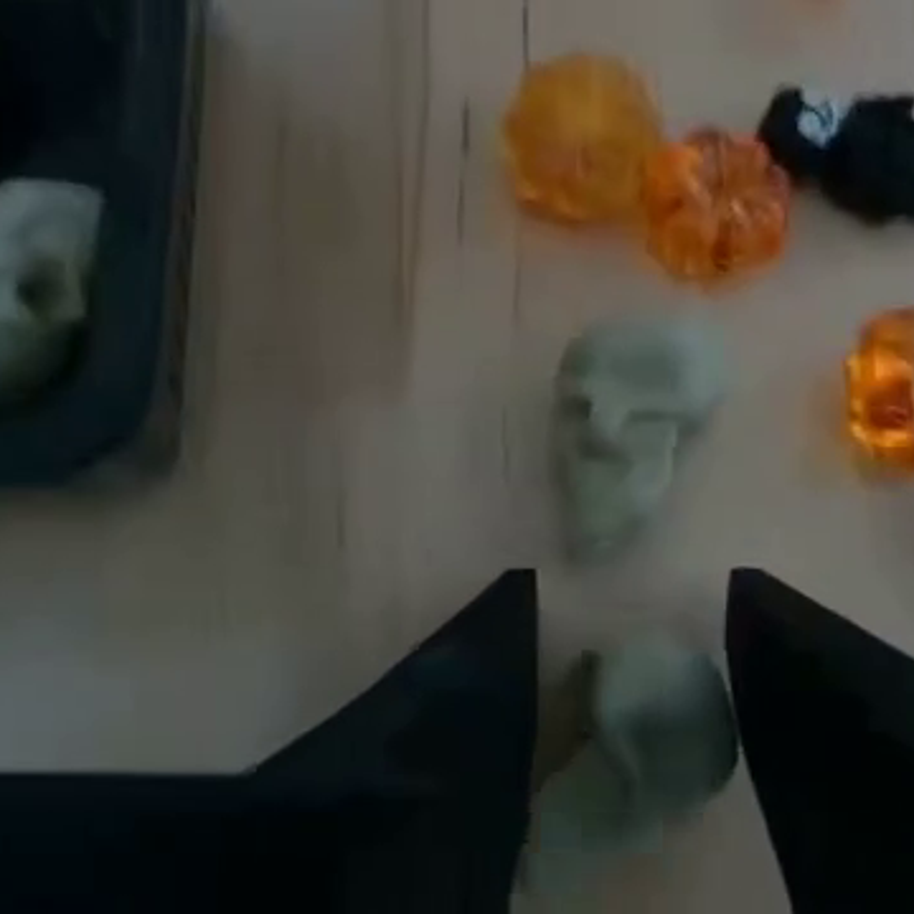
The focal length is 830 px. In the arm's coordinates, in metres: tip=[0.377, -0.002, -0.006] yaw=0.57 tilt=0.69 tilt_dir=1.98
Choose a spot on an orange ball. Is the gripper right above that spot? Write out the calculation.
Orange ball: pixel (712, 176)
Where the gripper would land: (624, 605)
Error right in the image ≈ 0.012 m
Error up in the image ≈ 0.062 m
Image right, in the arm's axes = (cos(yaw), sin(yaw)) = (cos(0.57), sin(0.57)) = (0.842, 0.540)
Image up, in the arm's axes = (-sin(yaw), cos(yaw)) = (-0.540, 0.842)
Move = error right * image right + error up * image up = 0.012 * (0.842, 0.540) + 0.062 * (-0.540, 0.842) = (-0.023, 0.059) m
Goal = tip + move = (0.377, -0.002) + (-0.023, 0.059) = (0.354, 0.057) m
Length of the move = sqrt((-0.023)^2 + 0.059^2) = 0.063 m
Lined up (within 0.02 m)? 0.063 >= 0.02, so no
